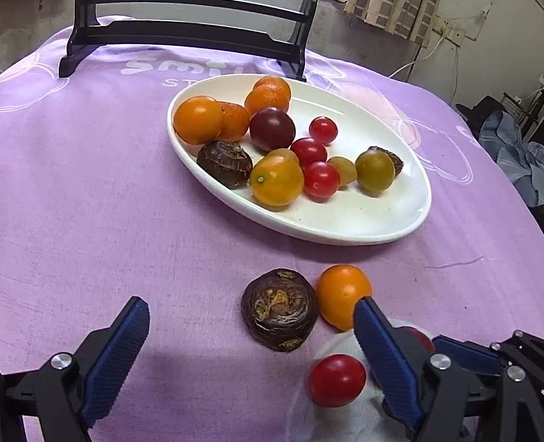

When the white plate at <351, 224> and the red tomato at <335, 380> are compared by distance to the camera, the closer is the red tomato.
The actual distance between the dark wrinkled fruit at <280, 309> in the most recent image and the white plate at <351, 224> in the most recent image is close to 10.8 cm.
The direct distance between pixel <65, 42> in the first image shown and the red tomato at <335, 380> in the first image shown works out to 60.4 cm.
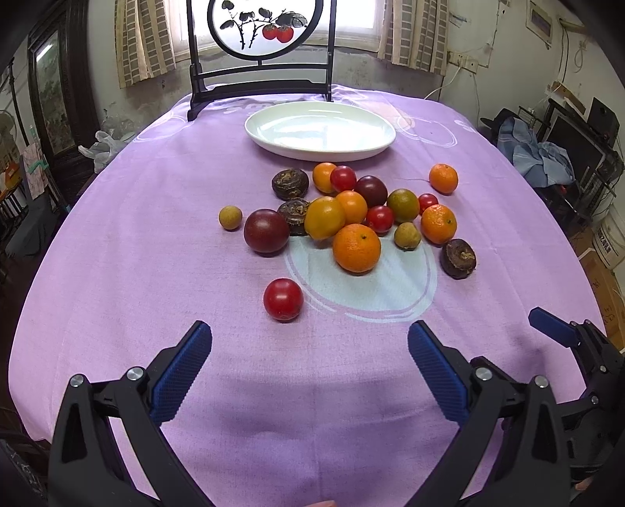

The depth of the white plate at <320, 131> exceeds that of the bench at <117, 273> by 18.7 cm.
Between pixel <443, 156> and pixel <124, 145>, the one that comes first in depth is pixel <443, 156>.
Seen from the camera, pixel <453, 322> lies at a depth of 18.4 cm.
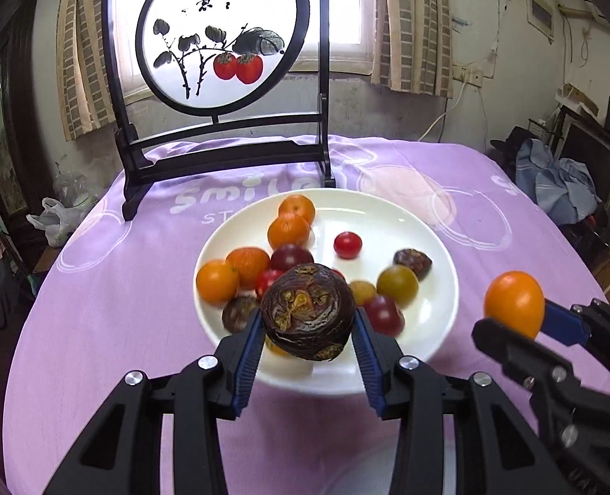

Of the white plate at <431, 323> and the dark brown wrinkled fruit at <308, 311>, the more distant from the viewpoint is the white plate.
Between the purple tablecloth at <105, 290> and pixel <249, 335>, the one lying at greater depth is the purple tablecloth at <105, 290>.
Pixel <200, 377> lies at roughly 6.8 cm from the camera.
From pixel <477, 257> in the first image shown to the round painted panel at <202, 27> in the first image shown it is 47.6 cm.
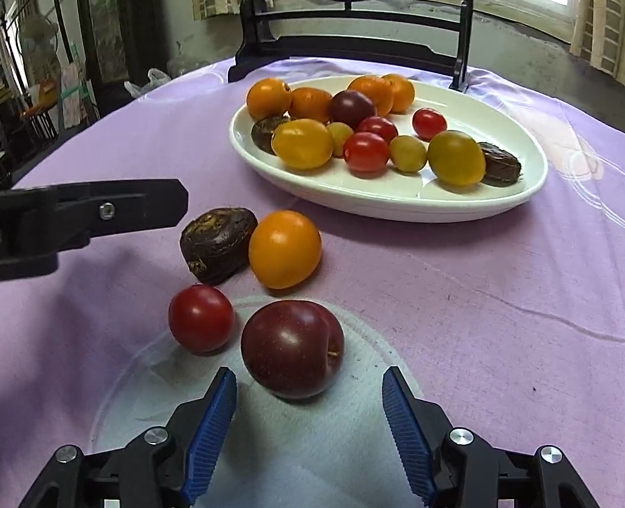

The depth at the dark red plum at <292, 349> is 10.9 cm.
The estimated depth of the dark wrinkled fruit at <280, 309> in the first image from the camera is 15.2 cm.
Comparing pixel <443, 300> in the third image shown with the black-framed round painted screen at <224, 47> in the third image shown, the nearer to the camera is pixel <443, 300> in the third image shown.
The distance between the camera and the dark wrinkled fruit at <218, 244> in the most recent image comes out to 15.8 cm.
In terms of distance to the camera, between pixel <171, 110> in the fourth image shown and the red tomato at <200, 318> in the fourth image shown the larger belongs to pixel <171, 110> in the fourth image shown.
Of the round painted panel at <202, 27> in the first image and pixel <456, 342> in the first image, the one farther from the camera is the round painted panel at <202, 27> in the first image.
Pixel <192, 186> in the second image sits 29.0 cm from the camera.
